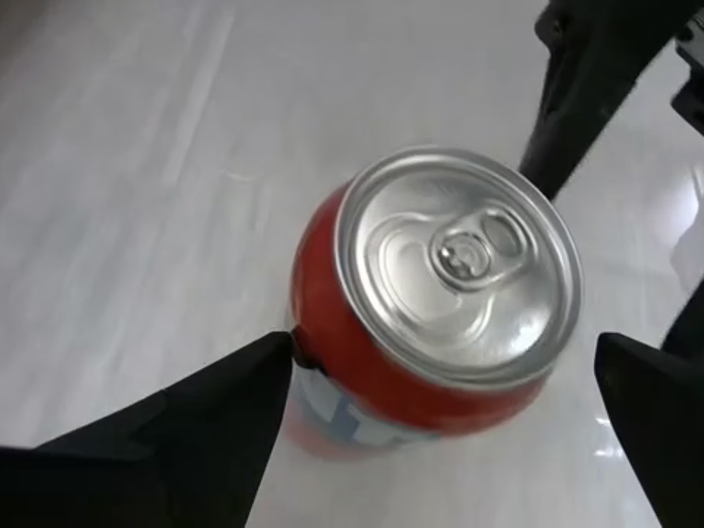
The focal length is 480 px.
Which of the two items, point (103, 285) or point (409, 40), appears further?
point (409, 40)

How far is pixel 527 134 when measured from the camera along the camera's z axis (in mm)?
291

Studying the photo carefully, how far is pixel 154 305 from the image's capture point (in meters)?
0.198

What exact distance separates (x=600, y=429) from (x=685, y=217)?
16.7cm

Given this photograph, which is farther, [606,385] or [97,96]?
[97,96]

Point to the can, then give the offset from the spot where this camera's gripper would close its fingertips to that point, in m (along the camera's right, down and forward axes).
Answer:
(437, 295), offset (-0.005, -0.015, -0.025)

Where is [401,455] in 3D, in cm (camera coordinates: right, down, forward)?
(2.1, 7.9, 19.4)

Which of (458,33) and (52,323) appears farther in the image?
(458,33)

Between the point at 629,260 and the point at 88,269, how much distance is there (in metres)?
0.277

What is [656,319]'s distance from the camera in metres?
0.252

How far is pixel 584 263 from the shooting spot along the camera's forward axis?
10.10 inches

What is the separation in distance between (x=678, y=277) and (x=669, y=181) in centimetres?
7.6

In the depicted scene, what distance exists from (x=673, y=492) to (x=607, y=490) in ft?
0.517

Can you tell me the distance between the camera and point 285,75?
0.871 ft

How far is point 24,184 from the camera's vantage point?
8.19 inches

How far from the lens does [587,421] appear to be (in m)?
0.218

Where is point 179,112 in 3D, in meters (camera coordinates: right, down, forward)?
(-0.083, -0.074, 0.240)

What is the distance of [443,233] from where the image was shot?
0.087 meters
